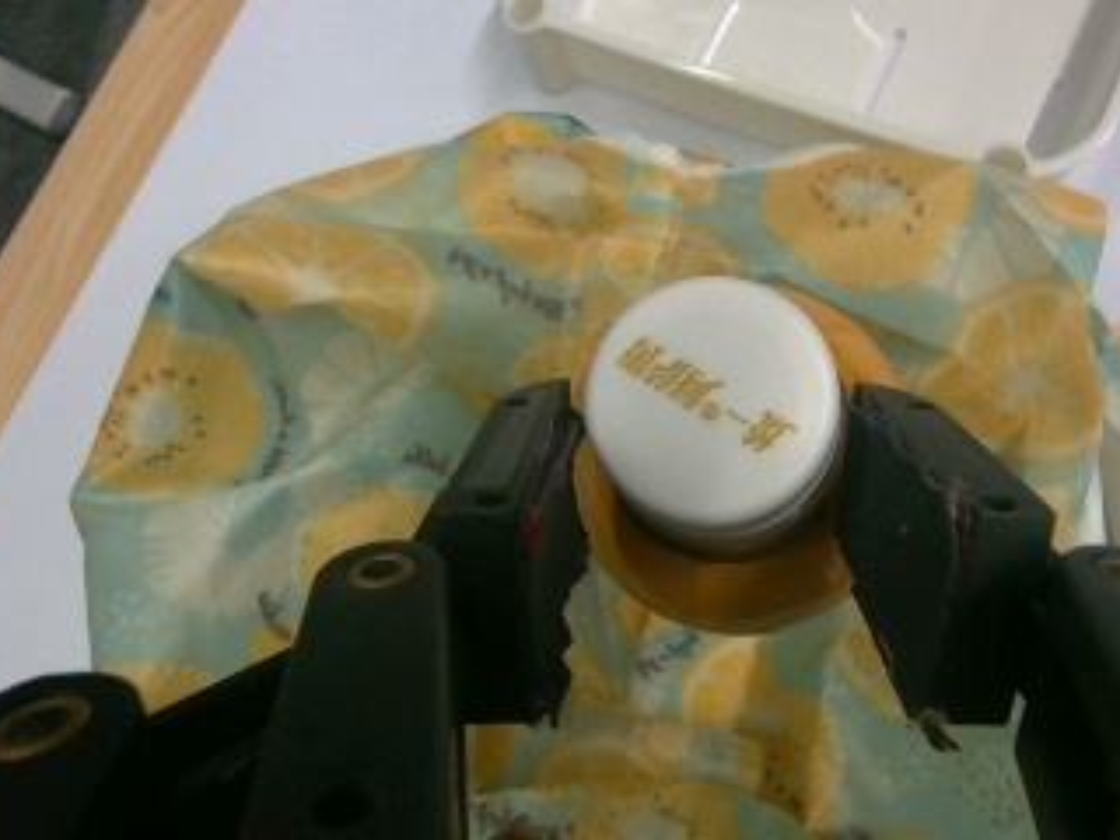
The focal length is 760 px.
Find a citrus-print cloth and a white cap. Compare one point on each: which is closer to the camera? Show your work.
Citrus-print cloth: at (414, 285), depth: about 17.8 cm
White cap: at (708, 393), depth: about 7.8 cm
Depths: 7.8 < 17.8
Closer to the camera: white cap
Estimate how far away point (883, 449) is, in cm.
8.7
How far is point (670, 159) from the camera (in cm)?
19.3
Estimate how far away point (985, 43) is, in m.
0.261
